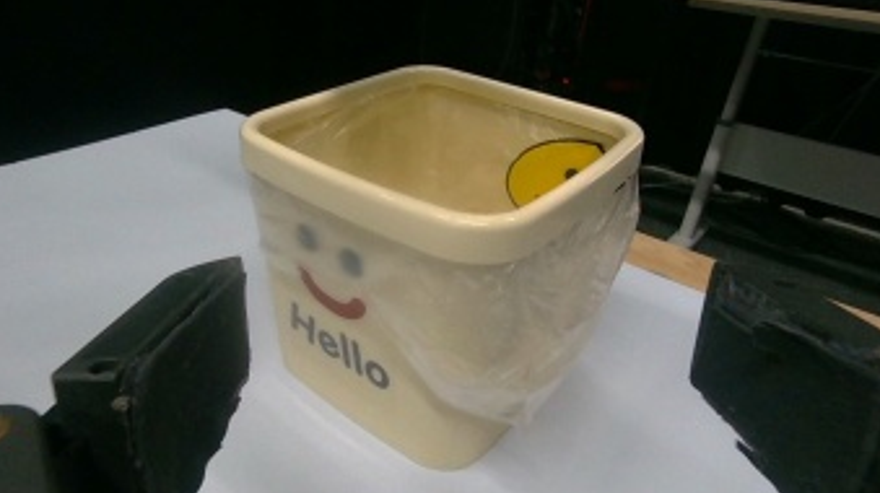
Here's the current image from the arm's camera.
<question>Give the depth of the bin seen at (445, 180) relative to the camera. Use mm.</question>
<answer>Around 377 millimetres</answer>
<question>In the real world, how wide is the bin seen at (445, 180), in mm?</question>
<answer>Around 166 millimetres</answer>
